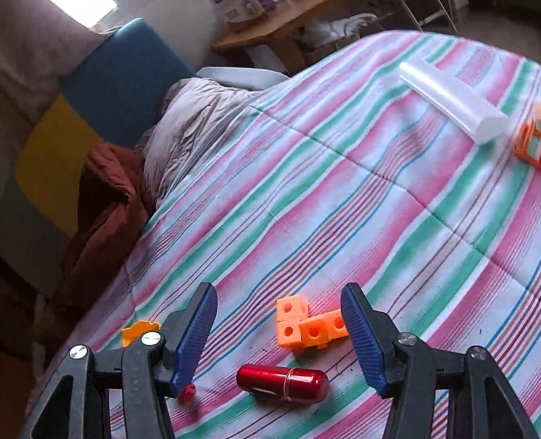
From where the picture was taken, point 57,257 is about 786 mm away.
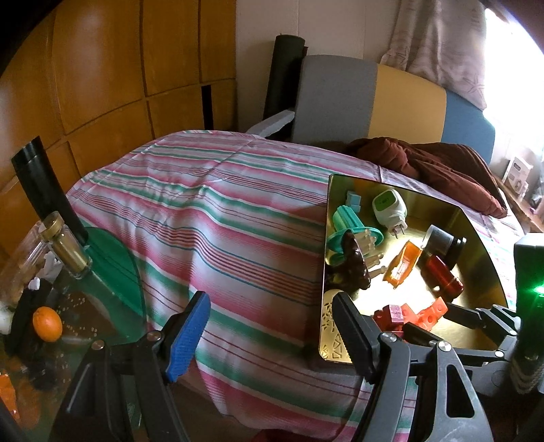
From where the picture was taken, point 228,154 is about 494 mm away.
